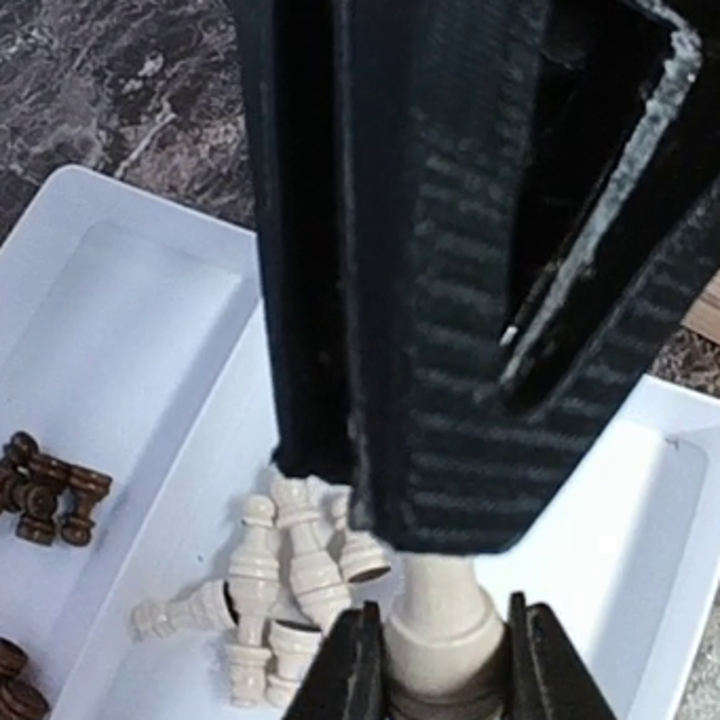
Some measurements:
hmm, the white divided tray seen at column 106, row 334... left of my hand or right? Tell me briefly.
It's left for the white divided tray.
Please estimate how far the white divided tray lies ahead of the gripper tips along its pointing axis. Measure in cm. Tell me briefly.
15.8 cm along the approach axis.
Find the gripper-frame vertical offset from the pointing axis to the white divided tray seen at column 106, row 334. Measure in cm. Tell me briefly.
Go 4.6 cm down.
